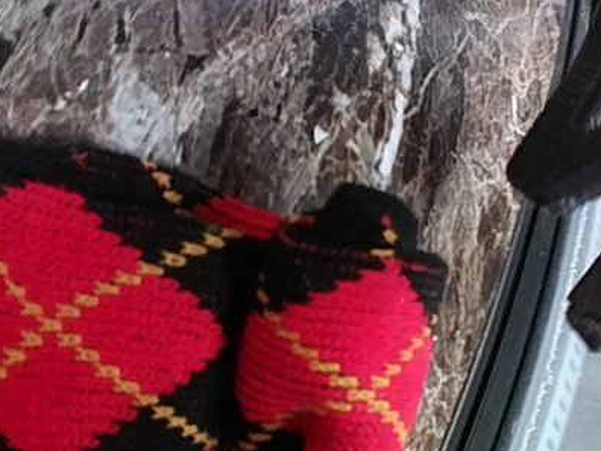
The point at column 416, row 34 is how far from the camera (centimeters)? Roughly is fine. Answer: 14
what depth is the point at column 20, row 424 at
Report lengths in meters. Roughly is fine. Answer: 0.06
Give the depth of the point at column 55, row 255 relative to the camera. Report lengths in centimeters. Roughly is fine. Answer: 6
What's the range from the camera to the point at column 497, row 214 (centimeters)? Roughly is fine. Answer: 18
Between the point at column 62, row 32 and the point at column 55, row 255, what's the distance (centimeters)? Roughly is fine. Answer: 4
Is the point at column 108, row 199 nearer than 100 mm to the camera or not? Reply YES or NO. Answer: YES
